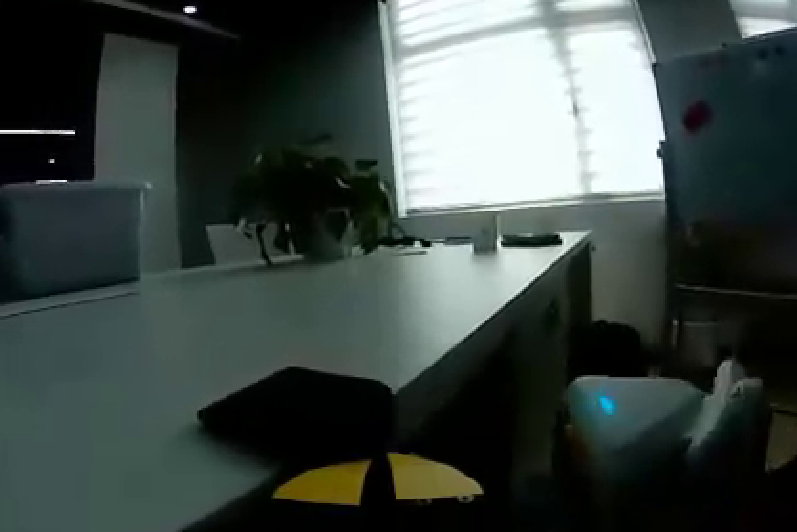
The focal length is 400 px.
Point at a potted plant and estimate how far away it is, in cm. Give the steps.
Location: (323, 205)
Edge pixels: (237, 219), (384, 185)
Size in the image = √((384 - 237)² + (219 - 185)²) = 151 px
Physical size ≈ 38.6 cm
Distance from the camera = focal length · physical size / size in the image = 400 · 38.6 / 151 = 102.3 cm
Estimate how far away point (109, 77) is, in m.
2.353
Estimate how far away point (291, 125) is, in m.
3.098
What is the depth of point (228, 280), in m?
0.668
